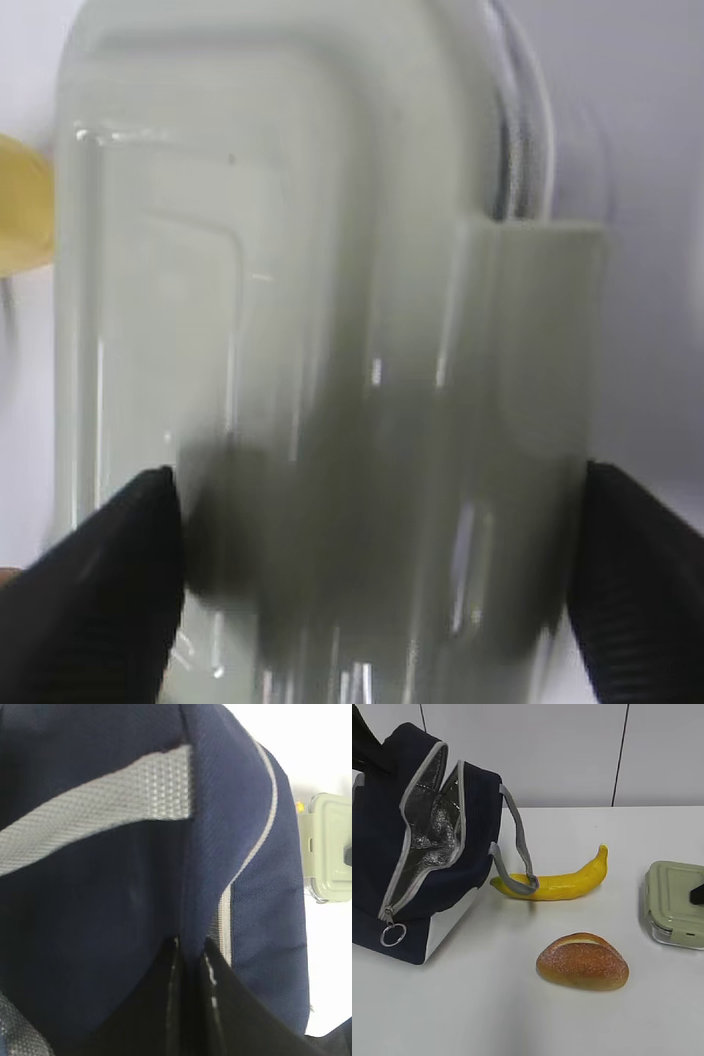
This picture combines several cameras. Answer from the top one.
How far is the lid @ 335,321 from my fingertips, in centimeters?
approx 3.7 cm

